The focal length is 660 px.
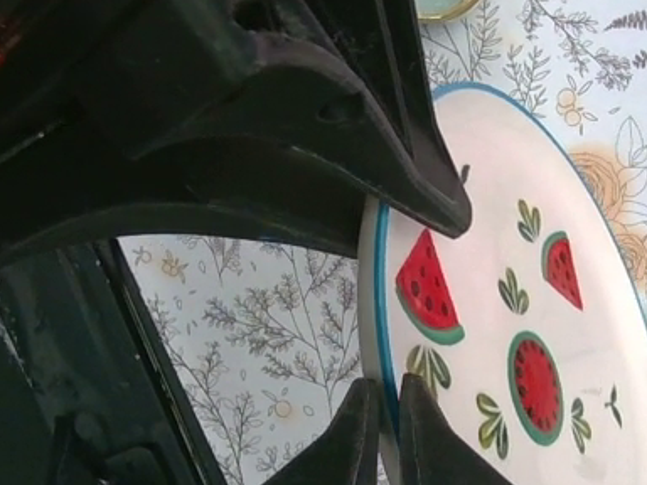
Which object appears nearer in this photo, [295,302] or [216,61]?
[216,61]

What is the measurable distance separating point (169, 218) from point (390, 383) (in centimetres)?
5.6

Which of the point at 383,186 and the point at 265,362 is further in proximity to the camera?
the point at 265,362

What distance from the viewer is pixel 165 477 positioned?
14.18 inches

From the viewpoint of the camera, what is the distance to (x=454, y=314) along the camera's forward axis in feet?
0.59

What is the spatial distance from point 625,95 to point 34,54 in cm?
31.5

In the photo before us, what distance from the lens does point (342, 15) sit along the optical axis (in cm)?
14.5

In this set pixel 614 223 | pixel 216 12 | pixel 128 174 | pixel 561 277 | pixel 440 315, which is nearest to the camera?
pixel 216 12

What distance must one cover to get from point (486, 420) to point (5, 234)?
0.13m

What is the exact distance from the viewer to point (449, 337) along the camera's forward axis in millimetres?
174

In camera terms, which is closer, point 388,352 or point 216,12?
point 216,12

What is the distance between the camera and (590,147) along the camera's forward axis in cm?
33.2

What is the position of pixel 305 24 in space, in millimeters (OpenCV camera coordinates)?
(-3, -34, 110)

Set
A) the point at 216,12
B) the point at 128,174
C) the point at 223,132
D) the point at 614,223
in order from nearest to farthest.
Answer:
1. the point at 216,12
2. the point at 223,132
3. the point at 128,174
4. the point at 614,223

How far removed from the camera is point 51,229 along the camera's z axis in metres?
0.11

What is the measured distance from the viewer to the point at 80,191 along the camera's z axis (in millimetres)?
115

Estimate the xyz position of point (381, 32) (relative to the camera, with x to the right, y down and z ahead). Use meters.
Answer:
(0.013, -0.044, 0.144)

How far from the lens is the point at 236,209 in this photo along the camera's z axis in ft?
0.47

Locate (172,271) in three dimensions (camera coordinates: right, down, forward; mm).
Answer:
(-79, 16, 361)

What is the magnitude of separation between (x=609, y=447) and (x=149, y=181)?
0.610ft

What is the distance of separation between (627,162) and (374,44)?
234 millimetres

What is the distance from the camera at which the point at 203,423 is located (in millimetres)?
358

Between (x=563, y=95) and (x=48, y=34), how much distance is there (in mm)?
301
